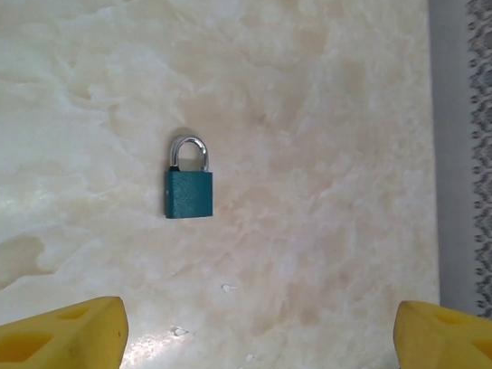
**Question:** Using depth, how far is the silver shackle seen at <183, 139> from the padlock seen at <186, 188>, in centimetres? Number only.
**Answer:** 3.8

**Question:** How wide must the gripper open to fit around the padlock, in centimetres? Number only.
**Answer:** 3.6

